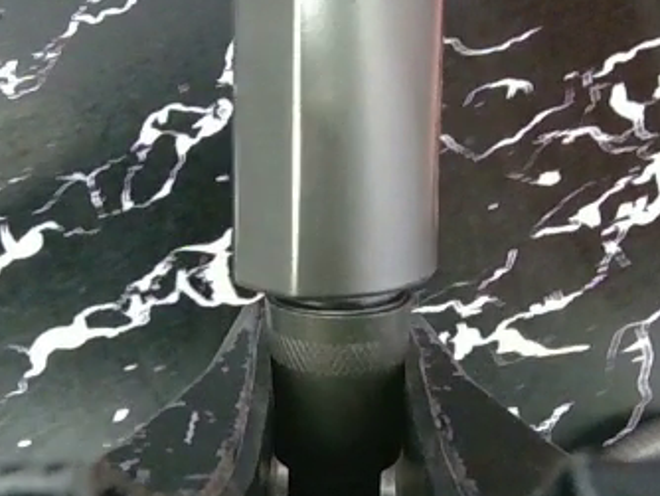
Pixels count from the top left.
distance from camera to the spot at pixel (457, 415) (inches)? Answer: 3.6 in.
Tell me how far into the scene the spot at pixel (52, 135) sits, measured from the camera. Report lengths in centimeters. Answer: 26.4 cm.
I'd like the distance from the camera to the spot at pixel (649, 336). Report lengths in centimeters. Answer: 28.9 cm.
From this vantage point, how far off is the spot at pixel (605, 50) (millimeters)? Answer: 308 mm.
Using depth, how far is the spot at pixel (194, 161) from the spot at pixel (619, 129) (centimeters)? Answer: 16.6 cm.
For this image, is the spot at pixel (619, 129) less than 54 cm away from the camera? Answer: Yes.
